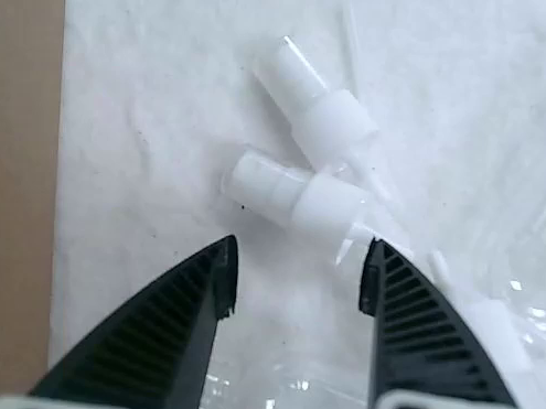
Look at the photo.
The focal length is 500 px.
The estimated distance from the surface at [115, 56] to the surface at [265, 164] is 6.8cm.
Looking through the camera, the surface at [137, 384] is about 8.7cm away.
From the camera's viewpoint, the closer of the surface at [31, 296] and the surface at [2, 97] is the surface at [2, 97].
